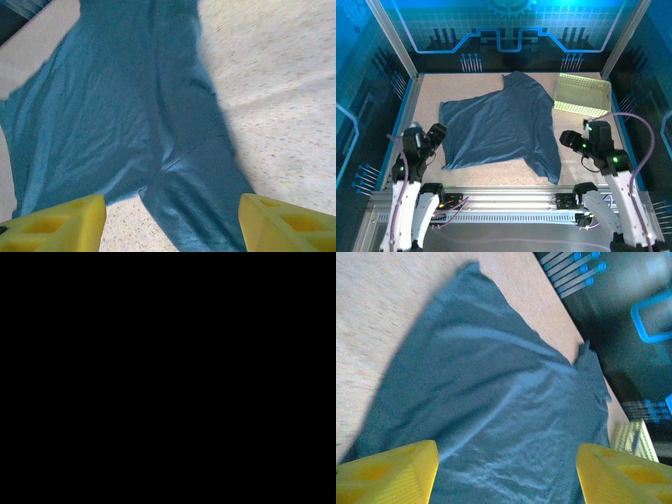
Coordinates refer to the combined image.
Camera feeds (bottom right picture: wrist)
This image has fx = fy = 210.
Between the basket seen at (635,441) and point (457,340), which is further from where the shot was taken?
the basket seen at (635,441)
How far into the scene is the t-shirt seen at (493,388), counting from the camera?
36 cm
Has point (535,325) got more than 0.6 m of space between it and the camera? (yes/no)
no
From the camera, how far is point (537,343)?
47 cm
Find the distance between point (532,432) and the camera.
41 cm
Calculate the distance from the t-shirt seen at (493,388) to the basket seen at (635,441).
51 cm
